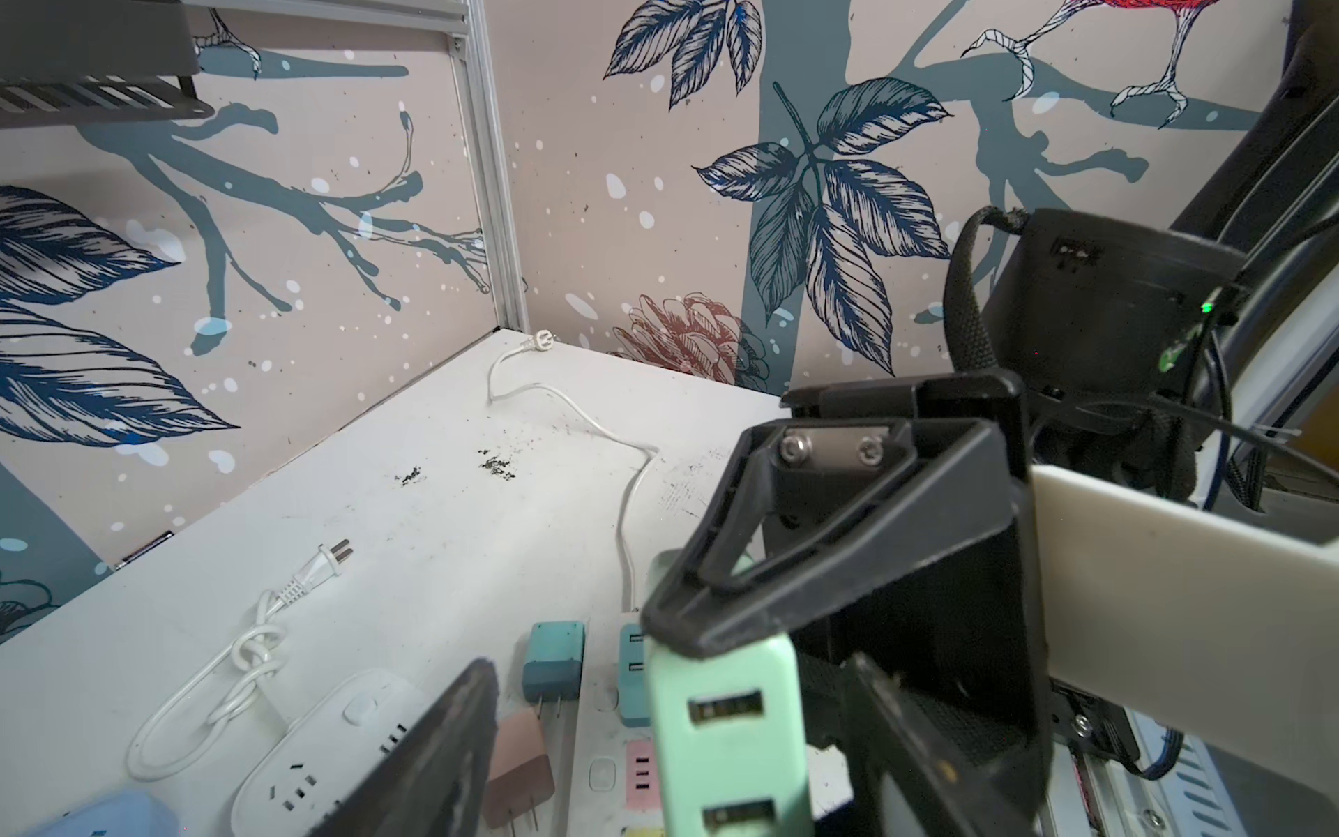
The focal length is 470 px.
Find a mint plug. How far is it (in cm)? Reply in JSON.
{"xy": [724, 731], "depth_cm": 7.6}
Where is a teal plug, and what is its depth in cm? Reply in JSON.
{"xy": [555, 656], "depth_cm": 34.0}
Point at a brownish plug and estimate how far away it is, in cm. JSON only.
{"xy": [518, 768], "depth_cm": 28.5}
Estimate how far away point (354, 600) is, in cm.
40.0
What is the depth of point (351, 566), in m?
0.429
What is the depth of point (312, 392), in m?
0.582
